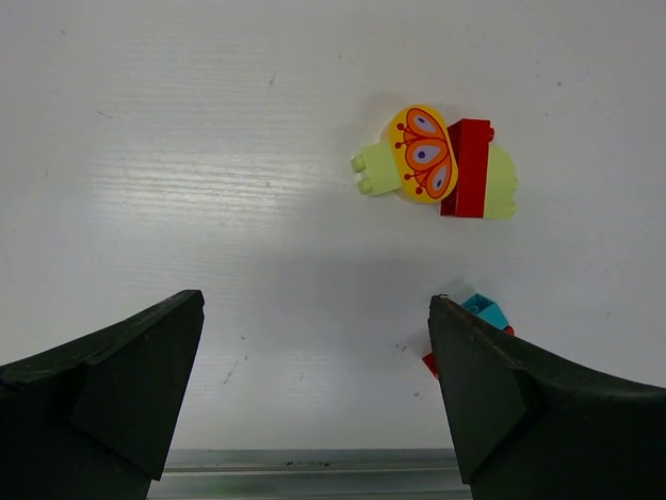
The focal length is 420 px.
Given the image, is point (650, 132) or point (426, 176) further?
point (650, 132)

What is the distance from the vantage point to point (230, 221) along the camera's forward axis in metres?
0.30

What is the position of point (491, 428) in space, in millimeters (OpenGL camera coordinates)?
(35, -39, -90)

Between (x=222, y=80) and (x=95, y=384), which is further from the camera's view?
(x=222, y=80)

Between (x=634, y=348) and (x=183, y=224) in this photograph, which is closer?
(x=183, y=224)

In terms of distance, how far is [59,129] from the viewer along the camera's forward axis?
28.2 cm

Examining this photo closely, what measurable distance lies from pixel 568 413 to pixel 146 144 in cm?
29.5

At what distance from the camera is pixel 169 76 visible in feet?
0.93

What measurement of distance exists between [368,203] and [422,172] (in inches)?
1.87

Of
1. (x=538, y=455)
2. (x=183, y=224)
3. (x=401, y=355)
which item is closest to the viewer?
(x=538, y=455)

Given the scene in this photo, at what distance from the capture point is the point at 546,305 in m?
0.32

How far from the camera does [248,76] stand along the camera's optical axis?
28.7 cm

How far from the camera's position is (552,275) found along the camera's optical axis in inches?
12.44

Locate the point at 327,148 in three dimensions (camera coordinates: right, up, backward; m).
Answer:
(-0.004, 0.071, -0.295)

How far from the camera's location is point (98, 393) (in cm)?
8.3

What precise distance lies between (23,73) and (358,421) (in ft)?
1.11

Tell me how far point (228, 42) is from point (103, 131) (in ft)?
0.34

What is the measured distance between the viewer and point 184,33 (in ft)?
0.92

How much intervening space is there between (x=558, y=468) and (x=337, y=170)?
0.25m

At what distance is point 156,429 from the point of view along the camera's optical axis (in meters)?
0.11

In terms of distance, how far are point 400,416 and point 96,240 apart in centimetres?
25.8

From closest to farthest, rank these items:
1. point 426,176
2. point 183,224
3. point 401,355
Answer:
1. point 426,176
2. point 183,224
3. point 401,355

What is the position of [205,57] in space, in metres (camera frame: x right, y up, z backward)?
(-0.087, 0.131, -0.283)
